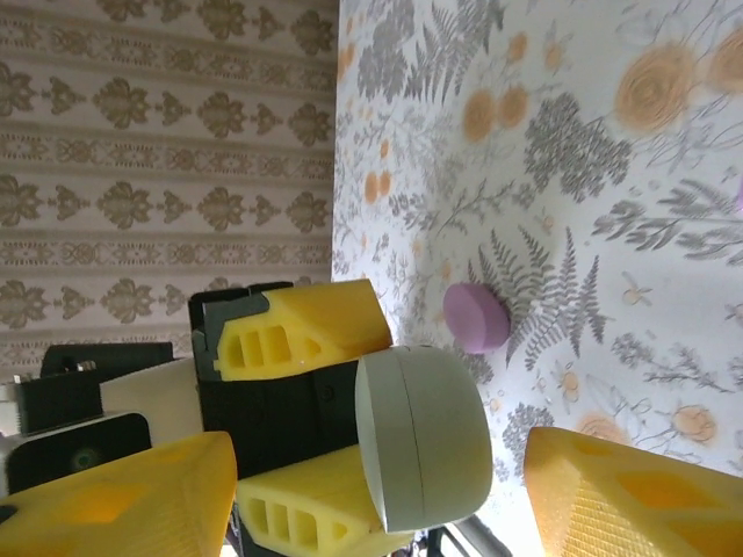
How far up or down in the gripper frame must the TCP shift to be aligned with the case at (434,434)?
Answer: up by 0.6 cm
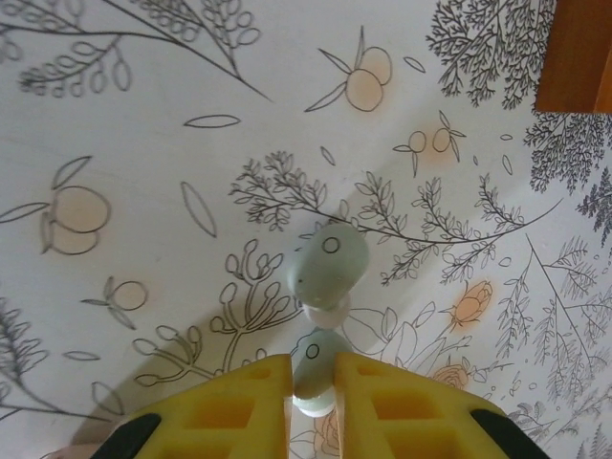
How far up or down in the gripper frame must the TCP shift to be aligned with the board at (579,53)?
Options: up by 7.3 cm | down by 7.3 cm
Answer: up by 7.3 cm
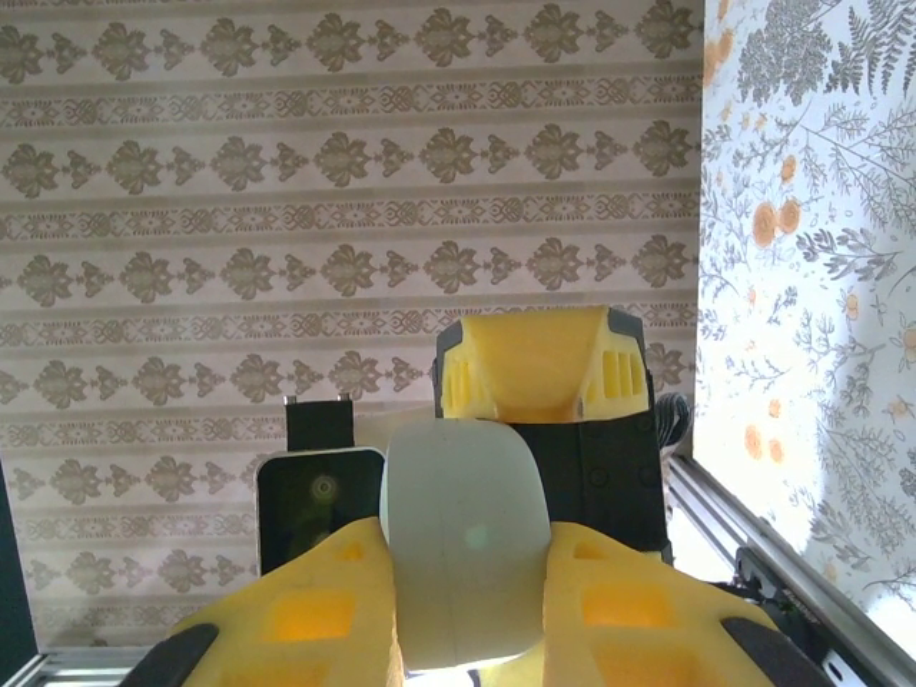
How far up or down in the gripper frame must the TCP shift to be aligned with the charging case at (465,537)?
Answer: up by 0.7 cm
